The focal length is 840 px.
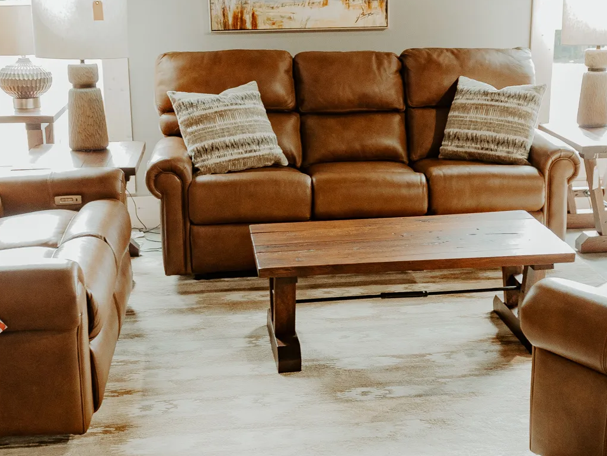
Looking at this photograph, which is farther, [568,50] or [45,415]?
[568,50]

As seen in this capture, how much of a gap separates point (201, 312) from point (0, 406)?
3.95 feet

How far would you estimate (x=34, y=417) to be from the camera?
256 cm

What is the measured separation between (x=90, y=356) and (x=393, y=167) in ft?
6.41

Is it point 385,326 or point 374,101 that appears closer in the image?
point 385,326

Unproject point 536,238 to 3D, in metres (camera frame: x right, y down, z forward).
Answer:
(0.87, 0.04, 3.12)

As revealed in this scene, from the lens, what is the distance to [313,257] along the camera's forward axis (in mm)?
2969

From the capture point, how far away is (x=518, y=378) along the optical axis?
9.80 ft

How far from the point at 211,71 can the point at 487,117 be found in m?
1.43

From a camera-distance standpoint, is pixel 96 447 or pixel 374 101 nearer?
pixel 96 447

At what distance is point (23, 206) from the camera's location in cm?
357

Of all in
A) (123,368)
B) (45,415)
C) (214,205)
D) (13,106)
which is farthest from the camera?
(13,106)

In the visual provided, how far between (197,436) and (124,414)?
29cm

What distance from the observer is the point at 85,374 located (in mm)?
2584

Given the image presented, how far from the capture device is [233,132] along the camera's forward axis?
4037mm

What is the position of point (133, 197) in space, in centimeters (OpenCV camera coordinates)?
(-97, -18, 488)

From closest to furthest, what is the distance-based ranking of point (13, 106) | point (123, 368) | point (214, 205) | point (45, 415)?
point (45, 415) → point (123, 368) → point (214, 205) → point (13, 106)

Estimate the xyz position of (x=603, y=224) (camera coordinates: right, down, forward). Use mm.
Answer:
(1559, -20, 4312)

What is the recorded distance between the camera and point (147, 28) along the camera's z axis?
4666 millimetres

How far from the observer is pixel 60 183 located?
3567 mm

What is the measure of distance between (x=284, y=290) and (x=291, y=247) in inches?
6.1

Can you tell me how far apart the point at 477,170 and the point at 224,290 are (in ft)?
4.35

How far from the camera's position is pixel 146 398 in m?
2.91
